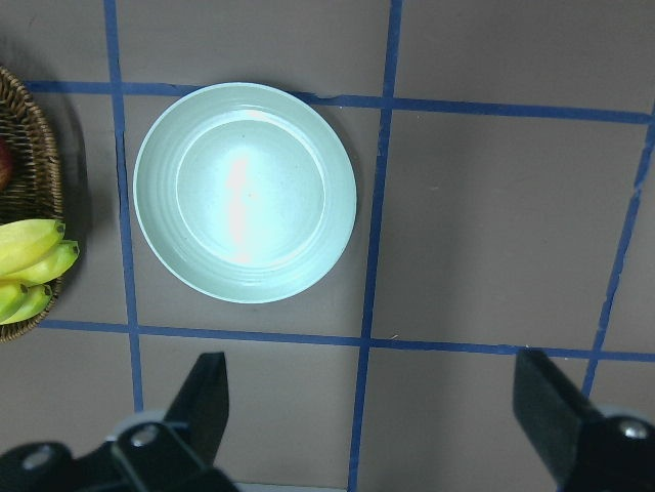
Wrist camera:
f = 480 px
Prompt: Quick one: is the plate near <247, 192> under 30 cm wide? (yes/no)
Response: yes

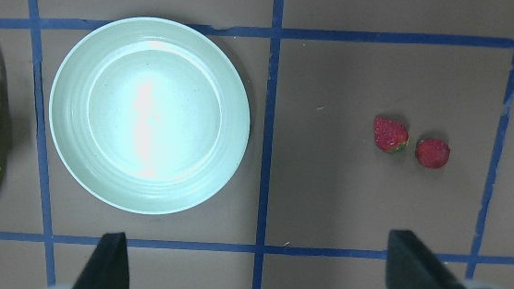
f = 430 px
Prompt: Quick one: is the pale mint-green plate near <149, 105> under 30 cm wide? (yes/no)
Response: yes

